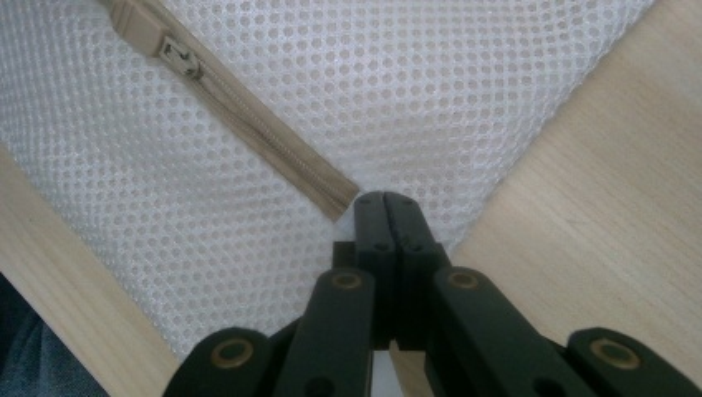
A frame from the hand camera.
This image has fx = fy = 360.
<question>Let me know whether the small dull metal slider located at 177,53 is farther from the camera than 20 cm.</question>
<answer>no</answer>
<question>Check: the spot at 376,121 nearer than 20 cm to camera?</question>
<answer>yes</answer>
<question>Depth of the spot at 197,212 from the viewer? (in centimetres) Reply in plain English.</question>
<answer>The depth is 11.7 cm.</answer>
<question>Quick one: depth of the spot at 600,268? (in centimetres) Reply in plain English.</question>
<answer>Close to 11.0 cm.</answer>
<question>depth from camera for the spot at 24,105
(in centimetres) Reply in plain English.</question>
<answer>12.7 cm.</answer>
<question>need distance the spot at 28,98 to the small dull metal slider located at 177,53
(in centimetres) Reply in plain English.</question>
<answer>Roughly 6.0 cm.</answer>
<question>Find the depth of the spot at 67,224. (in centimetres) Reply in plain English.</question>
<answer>12.7 cm, roughly.</answer>
